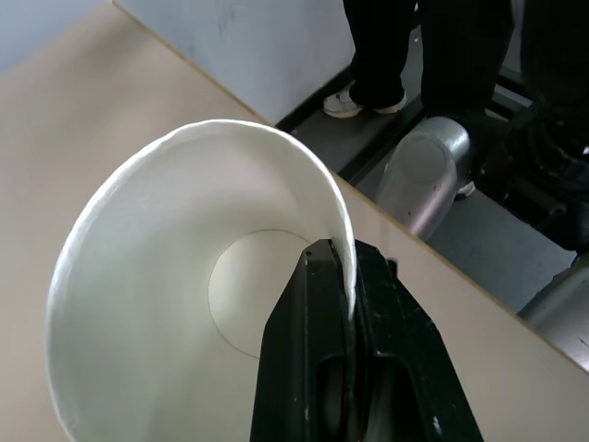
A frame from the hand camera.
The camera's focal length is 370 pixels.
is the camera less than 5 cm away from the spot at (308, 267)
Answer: No
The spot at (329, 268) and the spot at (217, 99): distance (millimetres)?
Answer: 331 mm
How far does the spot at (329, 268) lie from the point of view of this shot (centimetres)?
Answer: 7 cm
